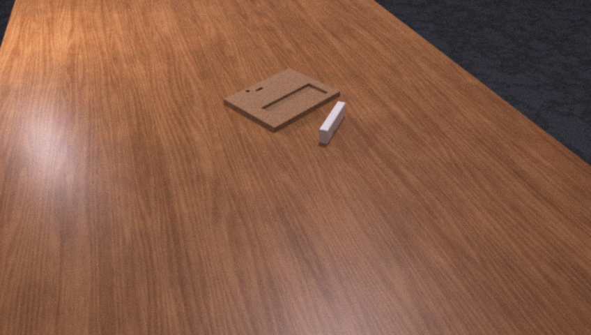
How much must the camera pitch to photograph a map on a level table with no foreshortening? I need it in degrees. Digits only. 51
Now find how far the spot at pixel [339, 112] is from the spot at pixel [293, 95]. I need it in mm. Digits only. 102
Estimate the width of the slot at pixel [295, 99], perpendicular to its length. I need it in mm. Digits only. 41
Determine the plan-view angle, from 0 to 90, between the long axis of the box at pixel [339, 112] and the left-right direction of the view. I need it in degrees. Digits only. 68
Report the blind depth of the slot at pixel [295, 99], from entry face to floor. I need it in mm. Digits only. 5
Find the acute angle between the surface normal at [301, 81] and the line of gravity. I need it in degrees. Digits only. 0
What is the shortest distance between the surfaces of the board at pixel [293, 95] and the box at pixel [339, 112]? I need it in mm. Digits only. 31
